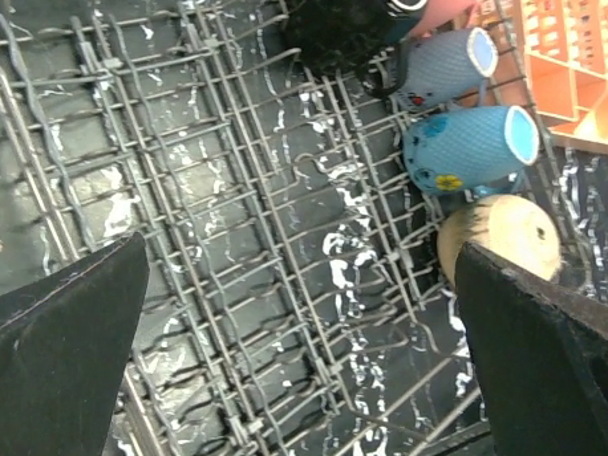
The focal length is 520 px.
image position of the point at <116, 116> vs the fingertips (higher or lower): higher
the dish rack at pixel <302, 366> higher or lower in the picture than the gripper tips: lower
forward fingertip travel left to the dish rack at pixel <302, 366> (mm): 79
